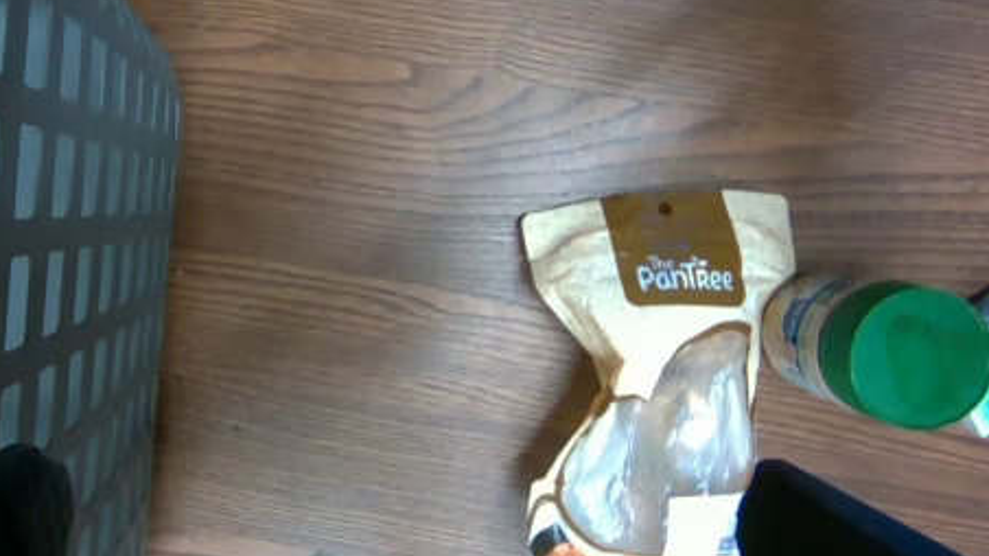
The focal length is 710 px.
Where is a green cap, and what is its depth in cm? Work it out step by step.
Pixel: (909, 342)
Edge pixels: (894, 423), (921, 287)
Apparent size = sqrt((921 - 894)**2 + (423 - 287)**2) = 139 px
True size ~ 6.3 cm
Distance = focal length * true size / apparent size = 710 * 6.3 / 139 = 32.2 cm
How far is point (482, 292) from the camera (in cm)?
40.7
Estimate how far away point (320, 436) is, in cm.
41.0
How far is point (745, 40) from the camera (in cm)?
40.2
